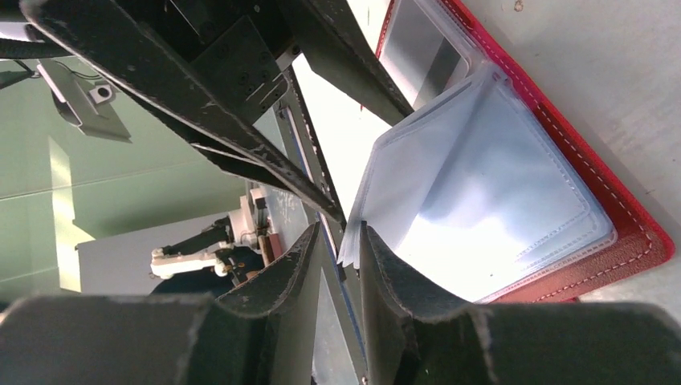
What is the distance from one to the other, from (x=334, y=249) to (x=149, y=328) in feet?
1.203

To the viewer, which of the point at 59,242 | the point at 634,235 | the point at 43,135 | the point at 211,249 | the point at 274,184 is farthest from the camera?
the point at 59,242

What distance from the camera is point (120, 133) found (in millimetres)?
1023

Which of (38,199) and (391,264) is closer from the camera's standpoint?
(391,264)

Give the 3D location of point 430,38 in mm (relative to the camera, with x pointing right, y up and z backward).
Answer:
(38, 68, -153)

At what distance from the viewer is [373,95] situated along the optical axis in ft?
0.509

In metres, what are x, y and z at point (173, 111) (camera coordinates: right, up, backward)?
(-0.062, 0.030, -0.125)

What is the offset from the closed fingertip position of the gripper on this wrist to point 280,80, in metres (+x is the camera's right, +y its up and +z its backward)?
(-0.032, 0.078, -0.038)

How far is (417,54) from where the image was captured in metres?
0.165

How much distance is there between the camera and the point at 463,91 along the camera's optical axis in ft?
0.422

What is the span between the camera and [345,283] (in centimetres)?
38.4

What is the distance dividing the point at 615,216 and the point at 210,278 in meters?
1.179

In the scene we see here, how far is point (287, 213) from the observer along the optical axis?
0.619 m

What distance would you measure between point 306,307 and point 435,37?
0.413 feet

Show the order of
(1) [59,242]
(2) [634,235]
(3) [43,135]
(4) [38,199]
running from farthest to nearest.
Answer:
(1) [59,242] → (4) [38,199] → (3) [43,135] → (2) [634,235]

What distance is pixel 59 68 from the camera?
30.46 inches

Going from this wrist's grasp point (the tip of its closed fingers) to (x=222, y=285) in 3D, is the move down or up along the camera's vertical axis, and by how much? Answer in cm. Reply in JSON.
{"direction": "down", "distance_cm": 28.4}

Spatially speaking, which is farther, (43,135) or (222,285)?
(43,135)

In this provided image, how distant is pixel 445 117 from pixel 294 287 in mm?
83

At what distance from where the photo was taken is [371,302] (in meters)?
0.095

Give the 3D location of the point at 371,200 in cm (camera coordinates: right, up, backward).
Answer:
(1.1, -0.3, -13.2)

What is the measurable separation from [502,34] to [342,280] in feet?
1.029

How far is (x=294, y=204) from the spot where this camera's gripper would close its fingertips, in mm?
394

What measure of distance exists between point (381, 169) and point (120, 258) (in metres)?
2.311

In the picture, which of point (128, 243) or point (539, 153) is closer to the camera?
point (539, 153)

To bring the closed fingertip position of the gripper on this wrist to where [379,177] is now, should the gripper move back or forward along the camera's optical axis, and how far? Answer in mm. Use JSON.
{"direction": "back", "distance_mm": 26}

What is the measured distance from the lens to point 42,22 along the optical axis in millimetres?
99
